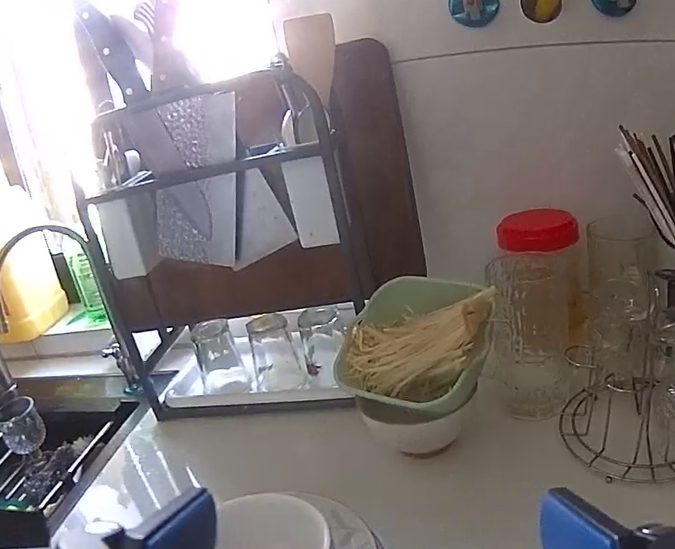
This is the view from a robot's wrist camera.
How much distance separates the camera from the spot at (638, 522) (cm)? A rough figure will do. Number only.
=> 43
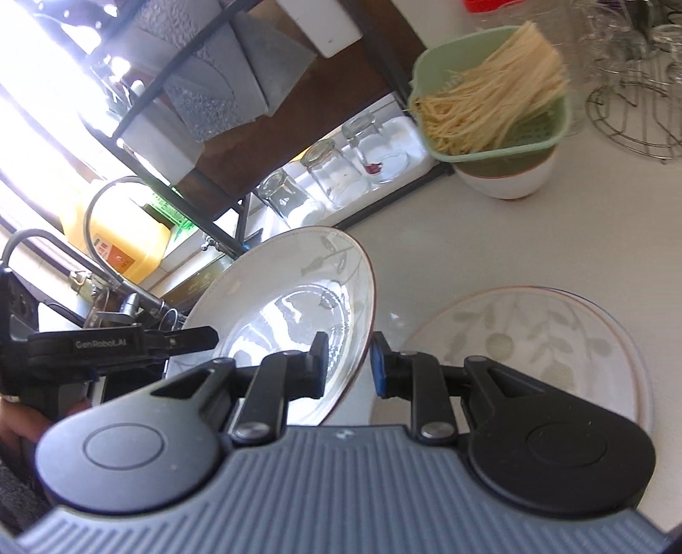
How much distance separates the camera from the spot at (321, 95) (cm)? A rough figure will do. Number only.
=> 35
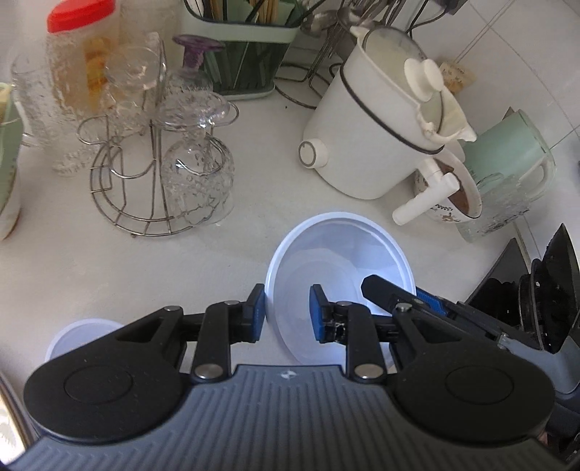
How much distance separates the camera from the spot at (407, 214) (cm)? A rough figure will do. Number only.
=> 36
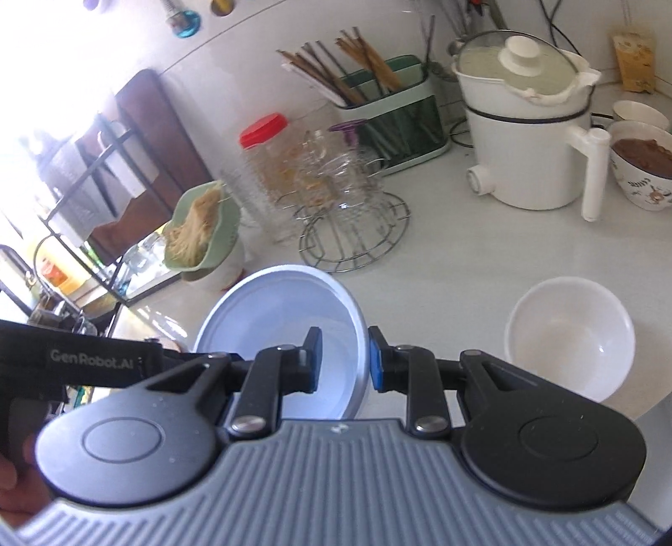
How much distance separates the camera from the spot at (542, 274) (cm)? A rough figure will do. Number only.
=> 29
